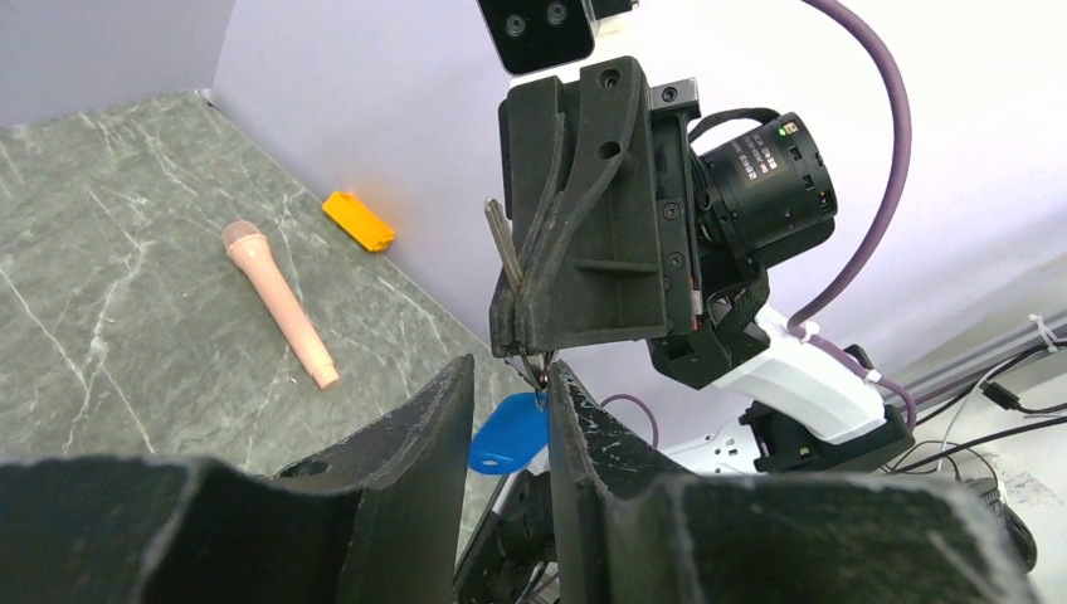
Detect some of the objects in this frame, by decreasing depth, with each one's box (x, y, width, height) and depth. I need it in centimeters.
orange block: [322, 191, 73, 62]; 80.3 cm
pink microphone: [221, 220, 119, 169]; 65.2 cm

